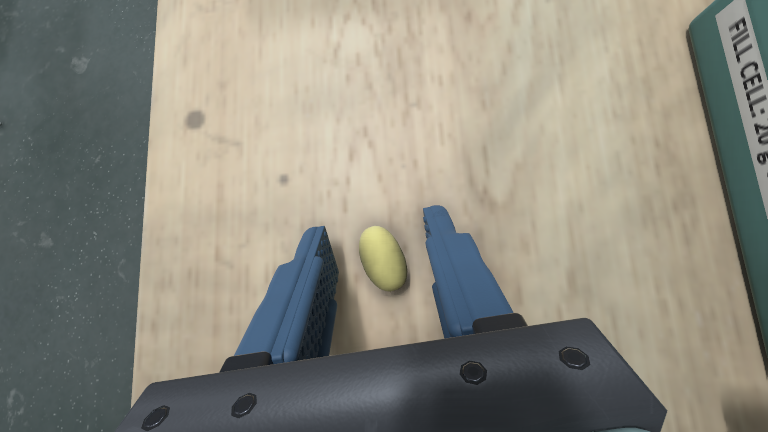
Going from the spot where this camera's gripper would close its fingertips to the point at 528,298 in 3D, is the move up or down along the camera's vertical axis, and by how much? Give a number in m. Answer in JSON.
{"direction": "down", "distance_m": 0.029}

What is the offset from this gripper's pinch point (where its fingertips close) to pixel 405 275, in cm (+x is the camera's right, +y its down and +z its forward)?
(1.3, 1.6, -0.4)

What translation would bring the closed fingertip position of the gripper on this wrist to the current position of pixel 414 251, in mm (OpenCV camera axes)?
(19, 6, 11)

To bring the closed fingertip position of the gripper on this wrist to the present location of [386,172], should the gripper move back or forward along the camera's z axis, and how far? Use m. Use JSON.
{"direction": "forward", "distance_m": 0.019}

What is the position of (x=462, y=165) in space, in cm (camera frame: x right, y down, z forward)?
(4.2, -2.7, 16.8)

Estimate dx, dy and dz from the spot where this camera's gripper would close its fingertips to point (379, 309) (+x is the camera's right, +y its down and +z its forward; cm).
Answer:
(0.0, 3.6, 0.8)

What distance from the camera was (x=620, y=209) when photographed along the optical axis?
15.8 cm

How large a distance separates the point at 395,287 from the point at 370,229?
3.0cm

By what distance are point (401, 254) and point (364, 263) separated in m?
0.018

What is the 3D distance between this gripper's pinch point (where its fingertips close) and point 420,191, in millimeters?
37

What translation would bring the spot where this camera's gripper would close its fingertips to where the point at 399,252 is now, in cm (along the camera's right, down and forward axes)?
(1.0, 0.5, -0.4)

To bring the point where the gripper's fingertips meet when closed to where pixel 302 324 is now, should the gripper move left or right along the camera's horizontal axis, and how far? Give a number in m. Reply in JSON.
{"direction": "left", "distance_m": 0.022}

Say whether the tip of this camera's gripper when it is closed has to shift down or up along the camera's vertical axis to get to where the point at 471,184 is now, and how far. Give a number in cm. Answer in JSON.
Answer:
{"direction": "up", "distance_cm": 2.9}

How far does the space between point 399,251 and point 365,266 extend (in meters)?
0.018

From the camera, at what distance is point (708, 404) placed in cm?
14.1

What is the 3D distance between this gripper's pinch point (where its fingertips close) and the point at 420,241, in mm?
24

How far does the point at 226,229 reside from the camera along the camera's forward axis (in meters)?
0.175

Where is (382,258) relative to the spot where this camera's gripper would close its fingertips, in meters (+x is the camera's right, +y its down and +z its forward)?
(0.002, 0.007, -0.008)

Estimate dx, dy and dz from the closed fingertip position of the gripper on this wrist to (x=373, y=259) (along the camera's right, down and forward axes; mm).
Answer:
(-2, 8, -8)

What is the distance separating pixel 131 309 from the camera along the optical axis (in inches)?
43.86
